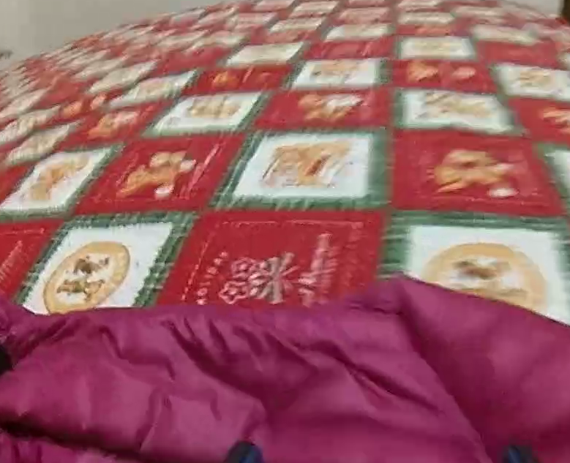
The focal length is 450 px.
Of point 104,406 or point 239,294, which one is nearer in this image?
point 104,406

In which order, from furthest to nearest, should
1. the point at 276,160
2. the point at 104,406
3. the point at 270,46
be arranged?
the point at 270,46 > the point at 276,160 > the point at 104,406

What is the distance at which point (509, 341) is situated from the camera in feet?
0.414

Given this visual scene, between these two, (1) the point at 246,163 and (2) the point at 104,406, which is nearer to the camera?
(2) the point at 104,406

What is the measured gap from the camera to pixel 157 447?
12.8 centimetres

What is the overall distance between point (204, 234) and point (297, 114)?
152mm

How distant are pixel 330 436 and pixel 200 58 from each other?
0.533 metres

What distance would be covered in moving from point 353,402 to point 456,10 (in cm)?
78.0

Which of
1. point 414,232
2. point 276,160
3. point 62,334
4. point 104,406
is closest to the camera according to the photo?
point 104,406

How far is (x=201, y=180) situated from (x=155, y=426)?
0.172 metres

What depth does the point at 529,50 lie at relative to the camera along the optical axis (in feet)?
1.550

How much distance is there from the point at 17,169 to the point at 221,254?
290 mm

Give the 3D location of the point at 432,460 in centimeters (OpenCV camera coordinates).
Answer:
(3.9, 6.1, 10.5)

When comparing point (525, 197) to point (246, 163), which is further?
point (246, 163)

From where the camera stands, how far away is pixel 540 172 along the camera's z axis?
0.243 m

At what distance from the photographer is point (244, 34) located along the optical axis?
649mm

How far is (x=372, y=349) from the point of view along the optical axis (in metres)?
0.142

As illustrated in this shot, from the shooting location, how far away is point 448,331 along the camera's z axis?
0.137 m

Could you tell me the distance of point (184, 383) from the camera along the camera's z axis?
0.146m

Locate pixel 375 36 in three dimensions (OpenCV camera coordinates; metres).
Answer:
(0.102, -0.258, 0.540)

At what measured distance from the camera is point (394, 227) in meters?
0.215

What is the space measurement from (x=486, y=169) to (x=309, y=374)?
0.179 m

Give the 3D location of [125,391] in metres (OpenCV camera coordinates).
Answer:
(-0.057, 0.051, 0.142)
